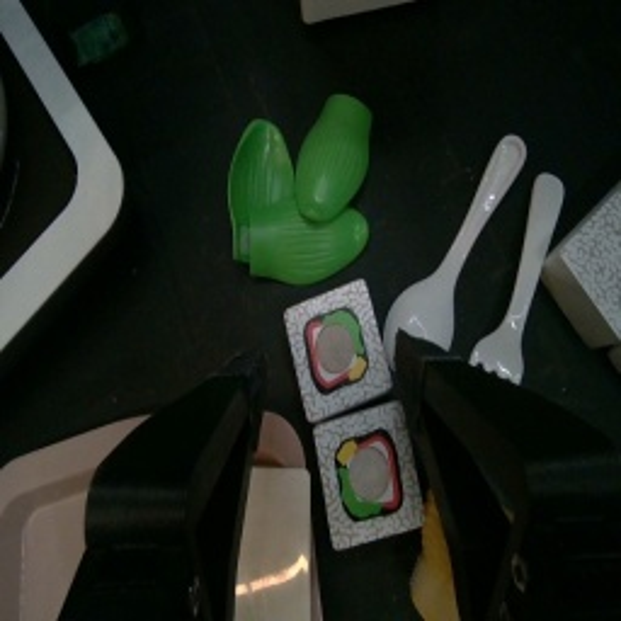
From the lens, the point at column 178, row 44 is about 224 mm away.
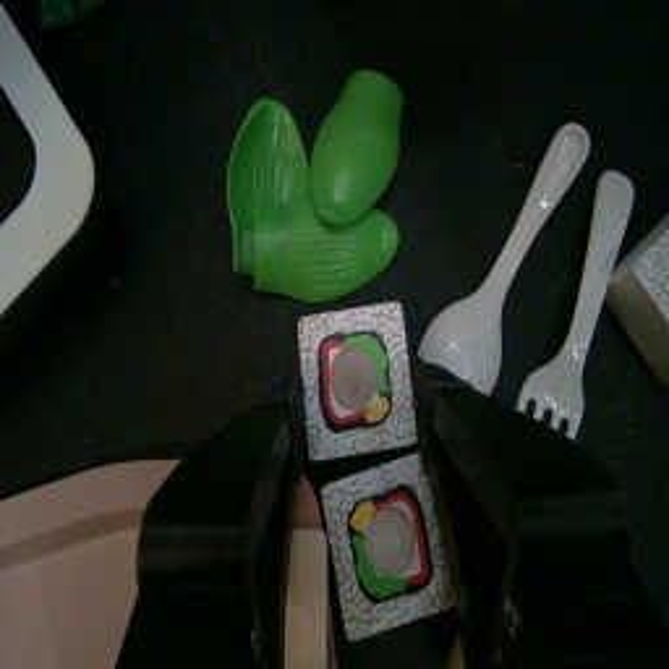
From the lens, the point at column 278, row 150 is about 165 mm away.
